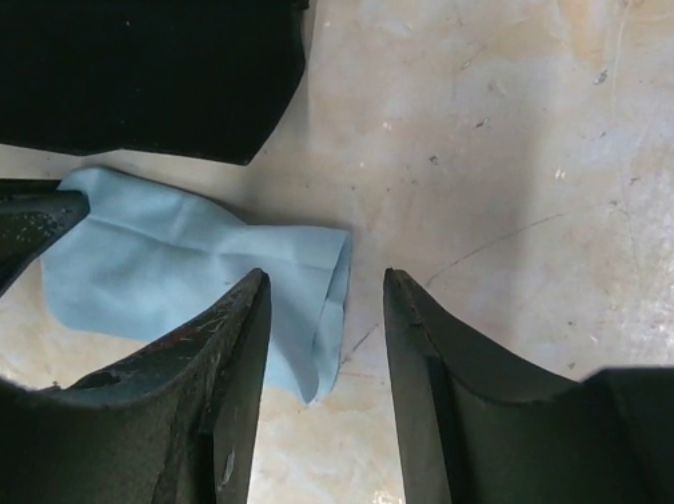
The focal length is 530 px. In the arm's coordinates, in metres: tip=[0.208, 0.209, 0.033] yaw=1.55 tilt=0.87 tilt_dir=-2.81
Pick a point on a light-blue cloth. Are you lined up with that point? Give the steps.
Light-blue cloth: at (154, 254)
Where the gripper would land, going straight down: (358, 265)
Gap right in the image ≈ -0.075 m
Gap up in the image ≈ 0.000 m
Image right, in the arm's axes = (cos(yaw), sin(yaw)) = (cos(1.55), sin(1.55)) = (0.021, 1.000)
Image up, in the arm's axes = (-sin(yaw), cos(yaw)) = (-1.000, 0.021)
Move = gap right × image right + gap up × image up = -0.075 × (0.021, 1.000) + 0.000 × (-1.000, 0.021) = (-0.002, -0.075) m
Target = tip + move = (0.208, 0.209) + (-0.002, -0.075) = (0.206, 0.134) m
Distance to move = √((-0.002)² + (-0.075)²) = 0.075 m
Lined up (within 0.02 m)? 0.075 ≥ 0.02, so no
